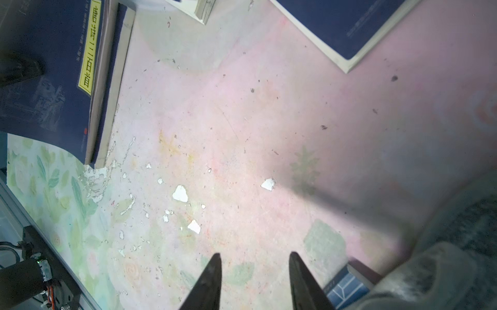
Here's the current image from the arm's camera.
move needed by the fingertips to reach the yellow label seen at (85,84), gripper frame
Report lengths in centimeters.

18.9 to the left, 6.9 up, 15.0 forward

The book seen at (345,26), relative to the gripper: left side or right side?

right

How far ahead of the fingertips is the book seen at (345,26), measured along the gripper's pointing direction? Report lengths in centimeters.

6.3

